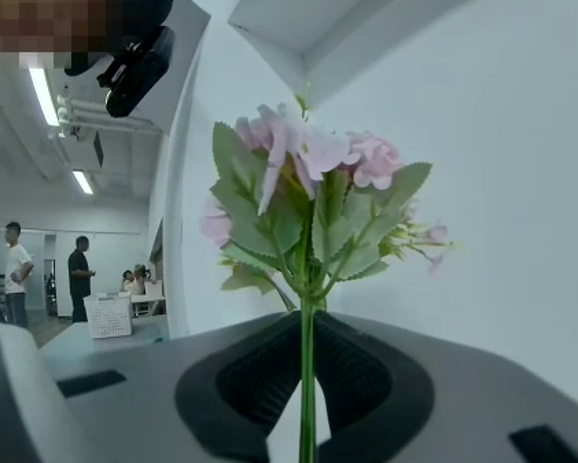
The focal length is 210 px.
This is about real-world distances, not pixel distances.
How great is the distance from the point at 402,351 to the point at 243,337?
0.199ft

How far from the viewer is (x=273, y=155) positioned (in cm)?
9.7

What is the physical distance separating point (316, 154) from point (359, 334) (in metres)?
0.085

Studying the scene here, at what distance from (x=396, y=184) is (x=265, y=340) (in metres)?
0.098

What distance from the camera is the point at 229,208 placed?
10.5 centimetres

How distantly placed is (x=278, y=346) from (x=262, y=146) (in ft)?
0.309

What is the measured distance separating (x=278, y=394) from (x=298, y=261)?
2.54 inches

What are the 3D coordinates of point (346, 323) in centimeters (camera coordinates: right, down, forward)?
(2.6, 4.3, 9.1)

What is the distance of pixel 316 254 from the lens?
0.337 feet

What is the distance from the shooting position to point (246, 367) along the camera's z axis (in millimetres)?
67

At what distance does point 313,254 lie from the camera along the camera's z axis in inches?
4.16

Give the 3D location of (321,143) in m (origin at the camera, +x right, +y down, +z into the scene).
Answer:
(0.016, -0.044, 0.098)

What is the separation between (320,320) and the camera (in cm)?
9.5

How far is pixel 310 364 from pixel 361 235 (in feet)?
0.237

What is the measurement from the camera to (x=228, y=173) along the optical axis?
4.10 inches

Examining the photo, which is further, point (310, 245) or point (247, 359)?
point (310, 245)

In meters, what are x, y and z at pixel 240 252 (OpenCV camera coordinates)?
(-0.026, 0.011, 0.110)

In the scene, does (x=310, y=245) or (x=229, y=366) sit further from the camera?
(x=310, y=245)

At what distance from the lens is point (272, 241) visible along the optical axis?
0.103 meters

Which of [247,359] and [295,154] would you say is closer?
[247,359]

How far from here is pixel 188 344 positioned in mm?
73
